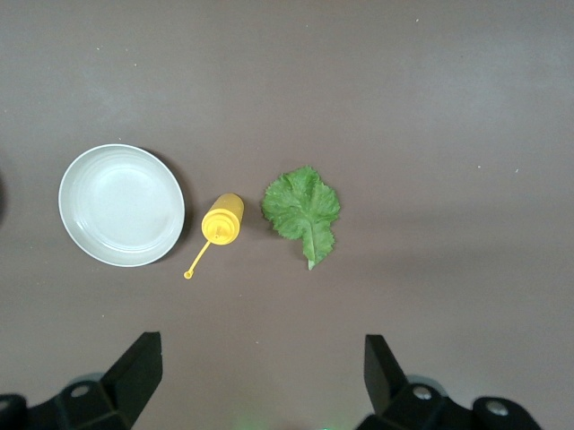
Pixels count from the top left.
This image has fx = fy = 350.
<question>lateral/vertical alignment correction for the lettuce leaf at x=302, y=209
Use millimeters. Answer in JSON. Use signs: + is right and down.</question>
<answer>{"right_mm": 35, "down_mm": -26}</answer>
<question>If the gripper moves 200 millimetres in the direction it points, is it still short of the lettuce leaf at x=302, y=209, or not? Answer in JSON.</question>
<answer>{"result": true}</answer>
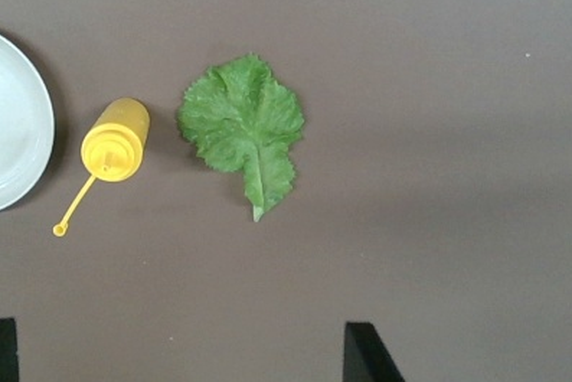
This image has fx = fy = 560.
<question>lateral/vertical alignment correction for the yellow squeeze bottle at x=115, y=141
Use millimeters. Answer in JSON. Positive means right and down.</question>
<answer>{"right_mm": -69, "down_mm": -21}</answer>
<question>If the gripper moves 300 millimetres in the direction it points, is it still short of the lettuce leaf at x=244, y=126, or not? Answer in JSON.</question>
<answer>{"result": true}</answer>
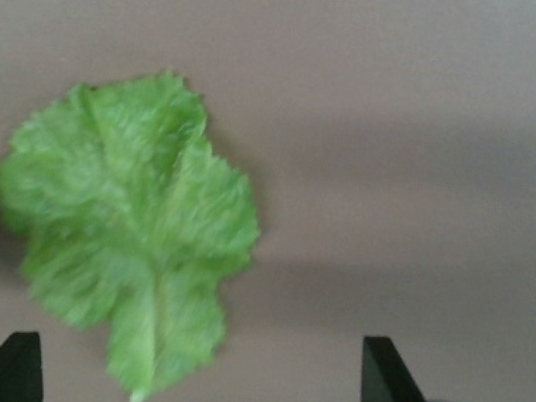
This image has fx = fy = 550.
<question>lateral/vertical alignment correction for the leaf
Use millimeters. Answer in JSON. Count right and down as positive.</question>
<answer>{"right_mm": -39, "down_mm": -12}</answer>
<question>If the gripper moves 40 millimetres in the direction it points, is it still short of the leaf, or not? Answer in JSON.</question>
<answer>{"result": true}</answer>
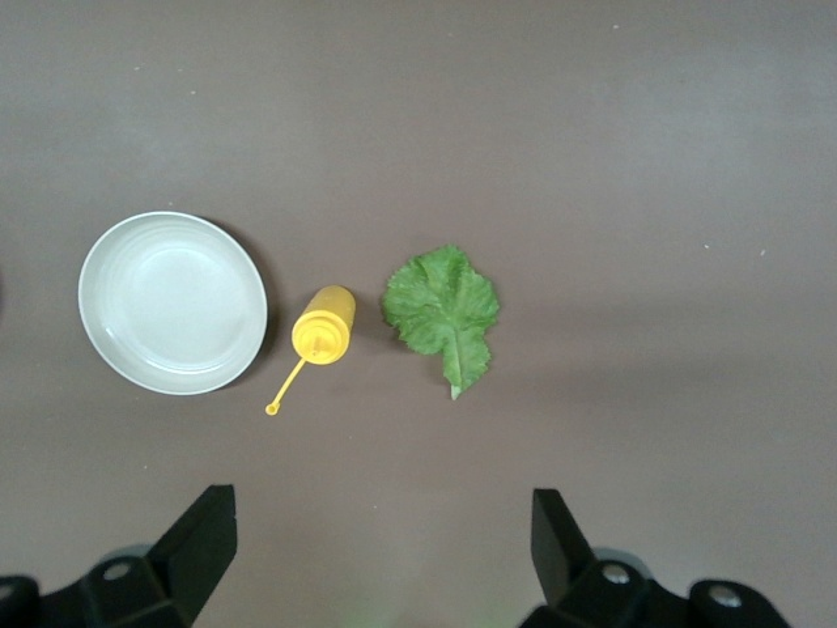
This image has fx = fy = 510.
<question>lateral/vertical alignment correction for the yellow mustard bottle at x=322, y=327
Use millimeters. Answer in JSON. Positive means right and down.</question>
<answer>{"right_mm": -69, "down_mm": -20}</answer>
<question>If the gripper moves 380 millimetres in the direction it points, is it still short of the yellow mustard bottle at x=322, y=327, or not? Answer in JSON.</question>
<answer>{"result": false}</answer>
